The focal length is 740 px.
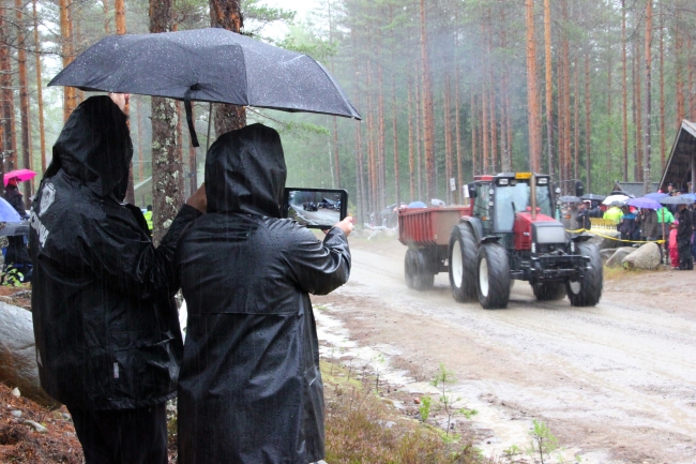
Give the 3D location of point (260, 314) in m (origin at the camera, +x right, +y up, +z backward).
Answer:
(-0.32, -0.30, -2.71)

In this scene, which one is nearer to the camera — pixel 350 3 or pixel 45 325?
pixel 45 325

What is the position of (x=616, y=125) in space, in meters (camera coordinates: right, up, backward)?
(19.33, 7.64, -53.19)

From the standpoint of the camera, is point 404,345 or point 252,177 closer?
point 252,177

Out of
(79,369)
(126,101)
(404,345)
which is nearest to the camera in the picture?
(79,369)

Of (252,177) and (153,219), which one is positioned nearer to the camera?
(252,177)

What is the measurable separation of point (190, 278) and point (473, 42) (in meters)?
40.4

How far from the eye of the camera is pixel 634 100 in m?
41.4

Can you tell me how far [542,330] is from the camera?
11.2 m

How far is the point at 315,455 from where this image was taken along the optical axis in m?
2.82

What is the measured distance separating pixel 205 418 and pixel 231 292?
0.47 metres

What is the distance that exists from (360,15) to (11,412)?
42.6 meters

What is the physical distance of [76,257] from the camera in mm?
2725

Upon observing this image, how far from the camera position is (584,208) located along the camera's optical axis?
29547mm

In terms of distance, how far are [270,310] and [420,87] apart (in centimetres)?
4382

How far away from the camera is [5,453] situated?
420 cm

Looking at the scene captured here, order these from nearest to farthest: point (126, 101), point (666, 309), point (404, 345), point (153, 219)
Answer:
point (126, 101) → point (153, 219) → point (404, 345) → point (666, 309)

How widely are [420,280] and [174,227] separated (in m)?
14.4

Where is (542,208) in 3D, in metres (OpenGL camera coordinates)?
(3.85, 0.47, -14.63)

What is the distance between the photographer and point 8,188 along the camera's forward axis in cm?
1517

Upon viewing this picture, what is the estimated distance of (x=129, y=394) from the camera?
2783 millimetres

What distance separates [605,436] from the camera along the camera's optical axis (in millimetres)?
6125

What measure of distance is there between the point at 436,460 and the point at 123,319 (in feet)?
9.48
